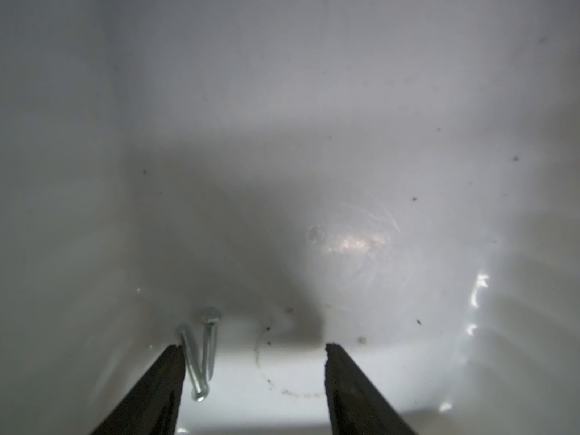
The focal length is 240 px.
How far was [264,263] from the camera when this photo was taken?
0.093m

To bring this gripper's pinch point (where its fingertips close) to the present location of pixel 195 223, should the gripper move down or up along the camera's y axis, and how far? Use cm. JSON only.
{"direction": "up", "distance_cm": 4.9}

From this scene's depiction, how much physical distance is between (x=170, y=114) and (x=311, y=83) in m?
0.045

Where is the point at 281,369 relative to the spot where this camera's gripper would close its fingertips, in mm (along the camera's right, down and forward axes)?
(8, 13, 14)

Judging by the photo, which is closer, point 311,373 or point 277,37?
point 277,37

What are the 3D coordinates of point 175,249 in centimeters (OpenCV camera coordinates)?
(-4.4, 1.2, 8.7)

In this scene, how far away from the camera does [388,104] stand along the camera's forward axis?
81mm

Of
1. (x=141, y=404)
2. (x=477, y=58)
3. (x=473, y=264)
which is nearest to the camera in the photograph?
(x=141, y=404)

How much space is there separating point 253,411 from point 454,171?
127 millimetres

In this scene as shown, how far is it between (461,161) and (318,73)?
0.184 ft

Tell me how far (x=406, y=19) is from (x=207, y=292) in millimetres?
107

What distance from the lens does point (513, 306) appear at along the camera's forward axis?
10.2 centimetres

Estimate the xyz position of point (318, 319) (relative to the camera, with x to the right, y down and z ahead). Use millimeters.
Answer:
(11, 40, 103)

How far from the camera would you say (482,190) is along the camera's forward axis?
0.310 ft

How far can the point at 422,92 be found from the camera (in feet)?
0.267

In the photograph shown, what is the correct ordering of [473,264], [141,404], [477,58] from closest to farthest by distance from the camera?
1. [141,404]
2. [477,58]
3. [473,264]

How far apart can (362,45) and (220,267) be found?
83mm

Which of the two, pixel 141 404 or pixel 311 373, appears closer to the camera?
pixel 141 404

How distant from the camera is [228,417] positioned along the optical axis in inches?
4.44

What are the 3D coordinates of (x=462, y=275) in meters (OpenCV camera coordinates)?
(0.066, 0.021, 0.105)

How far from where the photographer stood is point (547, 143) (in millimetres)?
92

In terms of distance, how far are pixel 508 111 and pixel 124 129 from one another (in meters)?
0.123

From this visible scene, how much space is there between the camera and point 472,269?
0.342 feet

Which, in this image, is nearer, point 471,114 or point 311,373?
point 471,114

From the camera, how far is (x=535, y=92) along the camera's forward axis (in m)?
0.087

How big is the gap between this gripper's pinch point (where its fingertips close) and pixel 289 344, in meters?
0.016

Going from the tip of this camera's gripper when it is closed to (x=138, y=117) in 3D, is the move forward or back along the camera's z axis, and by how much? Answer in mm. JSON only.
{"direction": "back", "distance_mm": 23}
